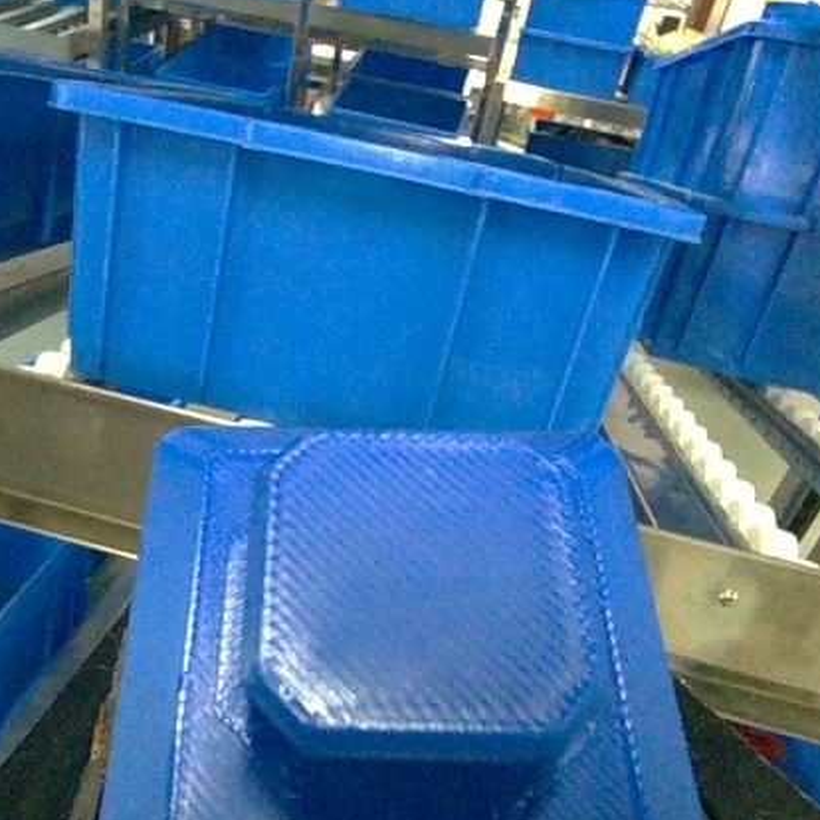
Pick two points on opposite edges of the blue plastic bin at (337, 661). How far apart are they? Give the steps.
Actual span ≈ 4.5 cm
Edge pixels: (127, 661), (666, 661)
Apparent span = 666 − 127 = 539 px
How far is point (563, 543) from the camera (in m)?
0.067
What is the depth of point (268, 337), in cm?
46.2
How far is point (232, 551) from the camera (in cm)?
6.6
